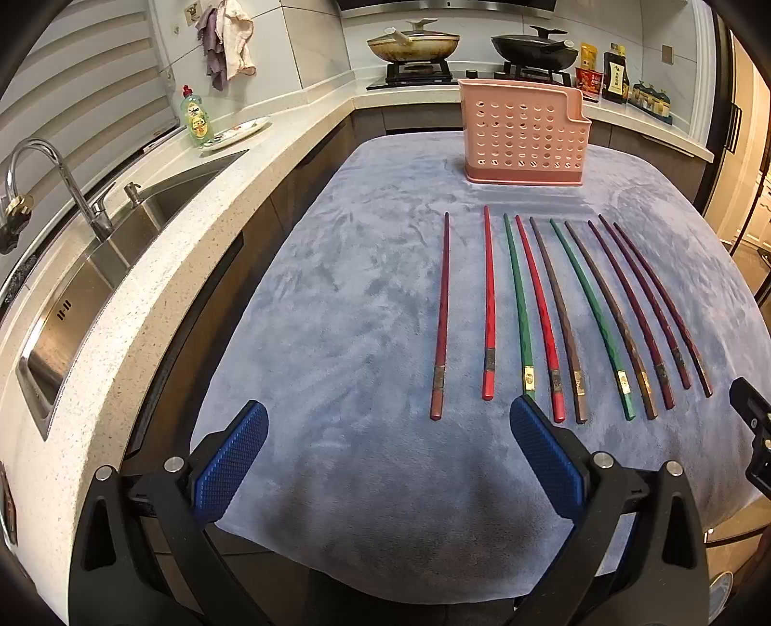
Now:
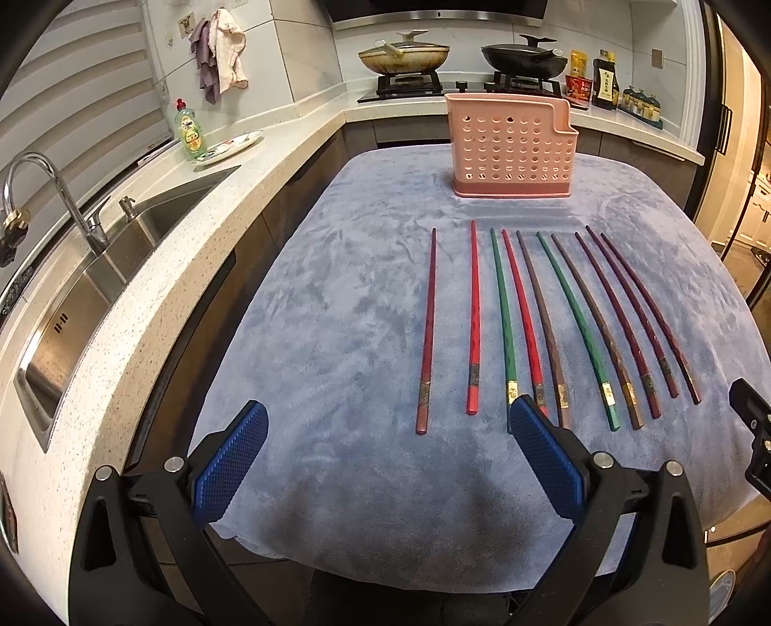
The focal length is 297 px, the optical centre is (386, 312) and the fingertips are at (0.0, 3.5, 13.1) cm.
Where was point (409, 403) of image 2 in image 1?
[423, 387]
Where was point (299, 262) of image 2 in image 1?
[309, 244]
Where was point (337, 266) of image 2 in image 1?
[347, 248]
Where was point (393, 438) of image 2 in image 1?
[406, 424]
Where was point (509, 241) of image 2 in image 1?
[522, 227]
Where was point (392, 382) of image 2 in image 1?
[405, 365]
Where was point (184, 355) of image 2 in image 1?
[188, 339]
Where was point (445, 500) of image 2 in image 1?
[458, 488]
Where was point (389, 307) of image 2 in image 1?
[401, 290]
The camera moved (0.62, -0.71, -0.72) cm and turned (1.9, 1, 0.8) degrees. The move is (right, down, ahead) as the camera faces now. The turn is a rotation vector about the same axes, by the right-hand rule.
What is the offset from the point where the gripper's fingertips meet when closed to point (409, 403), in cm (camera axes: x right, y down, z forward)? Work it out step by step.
Match in image 1: (423, 387)
Lens distortion: small
With the camera's turn undone = (423, 387) rotated by (-1.9, -1, -0.8) degrees = (419, 397)
Shift in x = 419 − 409 = 10 px
Pixels from centre = 419 − 386 = 33 px
Depth = (focal length × move right − pixels from centre × move ahead) ÷ shift = (297 × 0.62 − 33 × (-0.72)) ÷ 10 = (184.14 − (-23.76)) ÷ 10 = 207.9 ÷ 10 = 20.8 cm
Right of the camera ≈ 1.7 cm
Down from the camera ≈ 6.6 cm
Offset = (right, down, depth) − fingertips = (1.7, 6.6, 20.8) − (0.0, 3.5, 13.1) = (1.7, 3.1, 7.7) cm
Between the fingers? no
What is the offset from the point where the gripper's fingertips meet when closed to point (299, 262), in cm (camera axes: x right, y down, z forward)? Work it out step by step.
Match in image 1: (309, 244)
Lens distortion: small
With the camera's turn undone = (309, 244) rotated by (-1.9, -1, -0.8) degrees = (303, 255)
Shift in y = 255 − 262 = -7 px, too small to triangulate
Depth by eye ≈ 34.3 cm
Right of the camera ≈ -10.4 cm
Down from the camera ≈ -6.0 cm
Offset = (right, down, depth) − fingertips = (-10.4, -6.0, 34.3) − (0.0, 3.5, 13.1) = (-10.4, -9.5, 21.2) cm
Between the fingers? no
